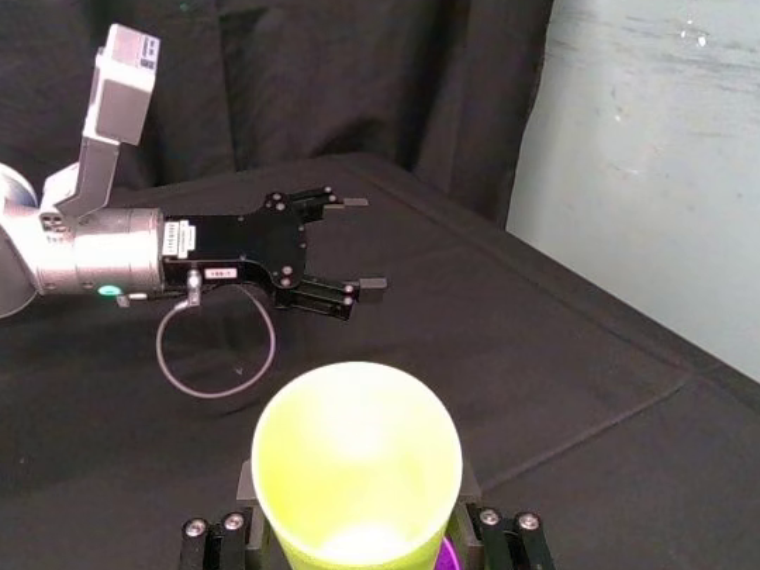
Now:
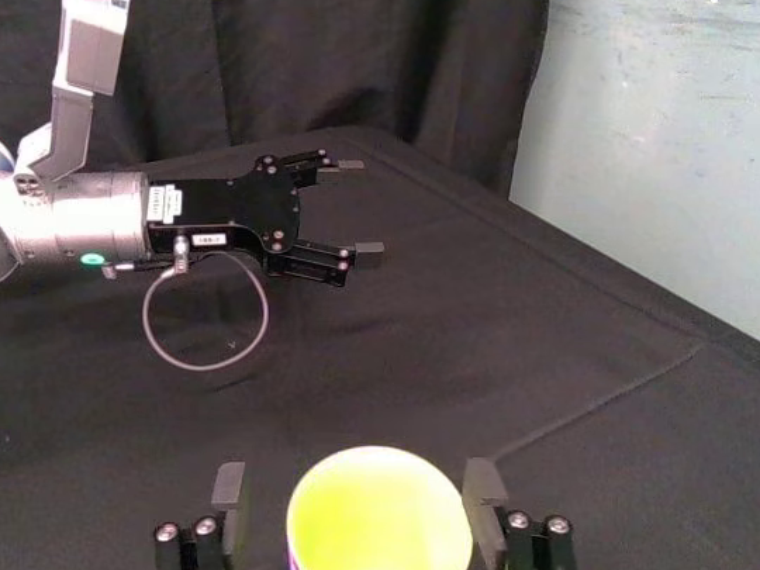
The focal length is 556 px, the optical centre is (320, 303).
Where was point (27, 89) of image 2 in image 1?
[41, 116]
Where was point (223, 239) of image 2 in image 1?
[234, 273]
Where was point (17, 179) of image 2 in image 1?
[43, 217]
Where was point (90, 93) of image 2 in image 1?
[117, 143]
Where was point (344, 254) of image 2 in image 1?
[349, 289]
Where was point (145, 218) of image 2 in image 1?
[161, 253]
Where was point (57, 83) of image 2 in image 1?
[86, 133]
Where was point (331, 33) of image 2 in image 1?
[335, 65]
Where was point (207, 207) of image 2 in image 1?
[219, 242]
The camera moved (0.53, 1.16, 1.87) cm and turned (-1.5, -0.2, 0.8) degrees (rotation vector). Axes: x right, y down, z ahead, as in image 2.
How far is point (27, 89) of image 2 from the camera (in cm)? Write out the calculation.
Match in image 1: (41, 116)
Lens distortion: small
Corrected for the turn = (41, 116) rotated by (1.5, 0.2, -0.8) degrees = (38, 104)
Disparity in y = 104 - 89 = 15 px
Pixels from centre = 104 - 303 = -199 px
Depth = (focal length * move down - pixels from centre * move ahead) / disparity = (556 * 1.16 - (-199) * 1.87) / 15 = (644.96 - (-372.13)) / 15 = 1017.09 / 15 = 67.8 cm
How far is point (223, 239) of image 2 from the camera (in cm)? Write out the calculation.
Match in image 1: (234, 273)
Lens distortion: small
Corrected for the turn = (234, 273) rotated by (1.5, 0.2, -0.8) degrees = (235, 260)
Disparity in y = 260 - 239 = 21 px
Pixels from centre = 260 - 303 = -43 px
Depth = (focal length * move down - pixels from centre * move ahead) / disparity = (556 * 1.16 - (-43) * 1.87) / 21 = (644.96 - (-80.41)) / 21 = 725.37 / 21 = 34.5 cm
